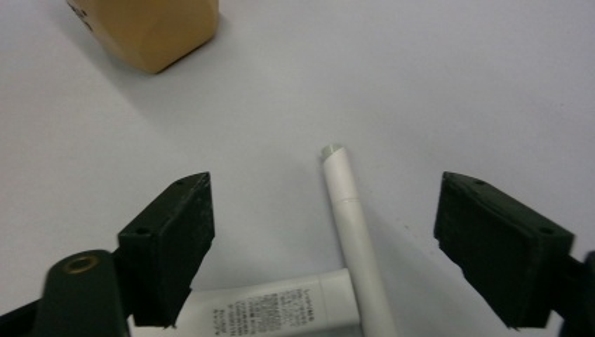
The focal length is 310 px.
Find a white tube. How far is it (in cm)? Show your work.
Pixel: (354, 253)
Edges: (341, 246), (370, 238)
Span in the image = sqrt((370 - 341)^2 + (246 - 238)^2) = 30 px
True span: about 1.3 cm
Distance from the camera = focal length * true span / span in the image = 310 * 1.3 / 30 = 13.4 cm
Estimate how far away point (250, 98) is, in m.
0.167
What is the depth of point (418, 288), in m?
0.129
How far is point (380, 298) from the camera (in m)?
0.124
